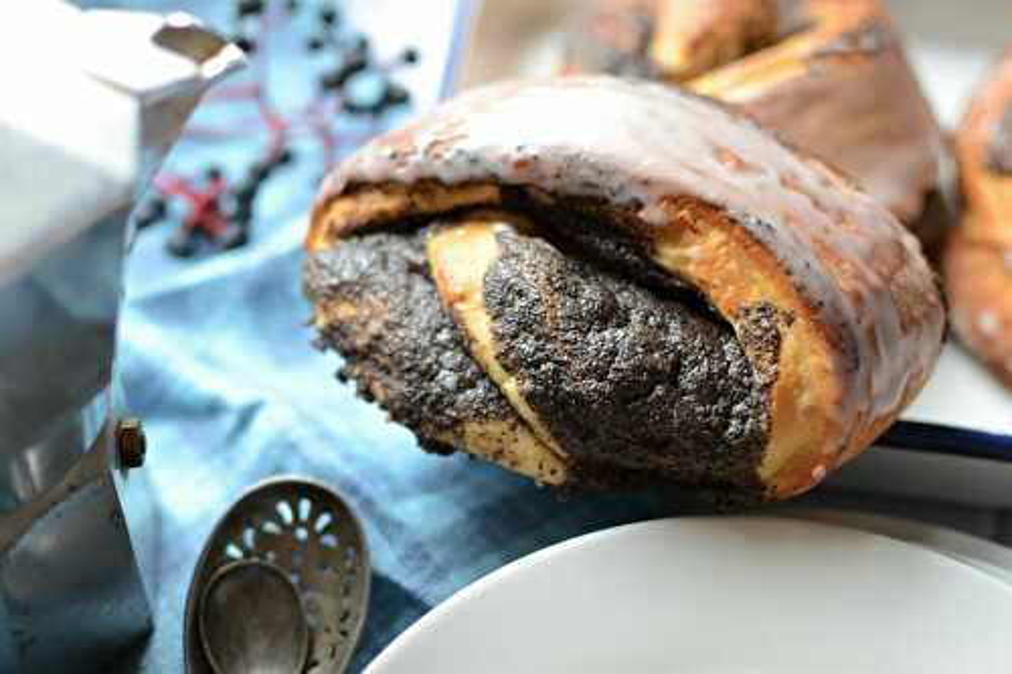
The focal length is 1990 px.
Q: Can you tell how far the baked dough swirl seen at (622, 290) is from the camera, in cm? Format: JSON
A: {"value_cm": 32.9}
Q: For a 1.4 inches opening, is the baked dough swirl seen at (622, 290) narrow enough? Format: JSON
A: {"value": false}
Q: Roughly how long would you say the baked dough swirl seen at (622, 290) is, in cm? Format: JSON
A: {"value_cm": 10.5}
